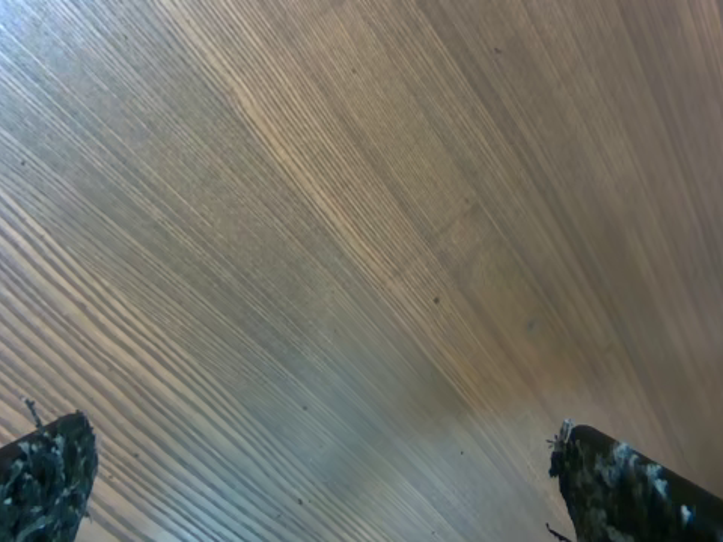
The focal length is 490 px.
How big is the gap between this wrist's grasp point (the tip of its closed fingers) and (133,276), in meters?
0.22

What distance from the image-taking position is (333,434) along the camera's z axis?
35.8 cm

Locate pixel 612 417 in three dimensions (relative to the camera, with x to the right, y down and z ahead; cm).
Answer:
(24.9, 14.6, 49.7)

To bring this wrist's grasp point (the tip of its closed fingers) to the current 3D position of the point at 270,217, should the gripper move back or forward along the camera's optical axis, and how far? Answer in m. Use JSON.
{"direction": "forward", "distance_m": 0.206}

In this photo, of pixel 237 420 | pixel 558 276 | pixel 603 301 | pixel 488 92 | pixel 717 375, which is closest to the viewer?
pixel 237 420

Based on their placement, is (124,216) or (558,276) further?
(558,276)

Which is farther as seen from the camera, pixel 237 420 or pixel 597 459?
pixel 237 420

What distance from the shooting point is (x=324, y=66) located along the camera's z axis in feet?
0.97

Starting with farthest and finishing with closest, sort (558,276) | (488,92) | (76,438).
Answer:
(558,276) → (488,92) → (76,438)

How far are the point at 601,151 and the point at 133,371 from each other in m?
0.39

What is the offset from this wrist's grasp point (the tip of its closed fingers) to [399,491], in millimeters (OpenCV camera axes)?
(37, 146, 304)

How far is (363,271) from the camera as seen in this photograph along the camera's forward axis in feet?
1.11

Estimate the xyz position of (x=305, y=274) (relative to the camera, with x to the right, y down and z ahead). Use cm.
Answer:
(-3.8, 0.2, 32.0)

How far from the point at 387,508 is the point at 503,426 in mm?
123

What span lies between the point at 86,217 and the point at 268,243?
0.340ft

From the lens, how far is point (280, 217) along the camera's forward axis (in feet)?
1.00

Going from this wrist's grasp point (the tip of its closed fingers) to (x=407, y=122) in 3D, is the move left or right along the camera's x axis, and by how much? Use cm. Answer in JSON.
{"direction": "right", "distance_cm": 3.6}

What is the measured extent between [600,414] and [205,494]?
1.234 ft

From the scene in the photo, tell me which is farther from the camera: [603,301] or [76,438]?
[603,301]

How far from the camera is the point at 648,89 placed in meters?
0.41

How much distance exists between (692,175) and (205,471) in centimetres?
48.7

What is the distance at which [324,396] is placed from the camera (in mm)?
347

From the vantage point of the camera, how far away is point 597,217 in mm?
424

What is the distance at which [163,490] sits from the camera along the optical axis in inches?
12.25

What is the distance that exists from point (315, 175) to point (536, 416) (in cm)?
30.2

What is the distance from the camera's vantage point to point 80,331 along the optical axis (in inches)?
10.58

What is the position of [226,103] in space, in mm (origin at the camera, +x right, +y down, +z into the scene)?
(-77, -96, 275)
